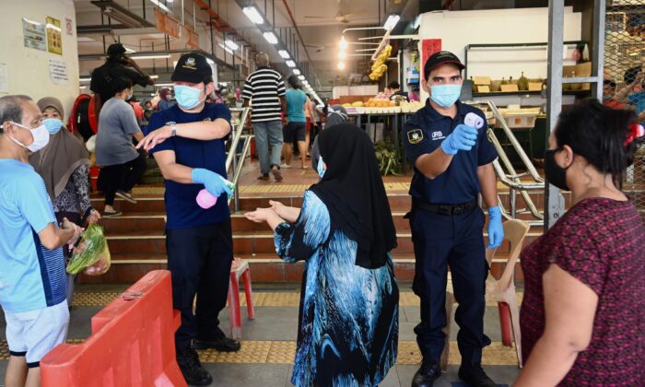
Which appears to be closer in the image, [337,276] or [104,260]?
[337,276]

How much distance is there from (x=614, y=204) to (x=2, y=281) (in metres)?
2.37

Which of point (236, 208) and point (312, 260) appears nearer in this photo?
point (312, 260)

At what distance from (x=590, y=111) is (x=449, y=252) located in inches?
54.2

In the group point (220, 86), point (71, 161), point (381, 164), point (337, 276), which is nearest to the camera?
point (337, 276)

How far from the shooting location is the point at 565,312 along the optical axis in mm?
1173

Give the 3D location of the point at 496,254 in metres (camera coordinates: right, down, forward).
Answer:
(1.65, 0.58, 4.64)

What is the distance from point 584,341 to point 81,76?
1931cm

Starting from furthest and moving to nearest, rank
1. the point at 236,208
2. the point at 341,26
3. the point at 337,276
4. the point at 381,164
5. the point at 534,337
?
the point at 341,26, the point at 381,164, the point at 236,208, the point at 337,276, the point at 534,337

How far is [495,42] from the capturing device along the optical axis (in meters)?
9.21

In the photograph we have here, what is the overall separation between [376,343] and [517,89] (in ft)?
25.5

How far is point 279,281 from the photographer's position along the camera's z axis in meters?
4.57

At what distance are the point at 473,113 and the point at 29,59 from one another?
446 cm

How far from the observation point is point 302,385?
6.61ft

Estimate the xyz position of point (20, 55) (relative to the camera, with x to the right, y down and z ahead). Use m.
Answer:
(-2.88, -1.32, 4.68)

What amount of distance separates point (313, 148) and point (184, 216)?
866mm

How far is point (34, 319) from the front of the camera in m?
2.20

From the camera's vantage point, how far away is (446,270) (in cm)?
262

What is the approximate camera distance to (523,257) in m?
1.46

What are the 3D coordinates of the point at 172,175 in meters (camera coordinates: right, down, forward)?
(-0.78, -0.09, 2.55)

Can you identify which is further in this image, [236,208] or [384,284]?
[236,208]

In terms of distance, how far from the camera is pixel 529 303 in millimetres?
1401

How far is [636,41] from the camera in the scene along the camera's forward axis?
2598 millimetres
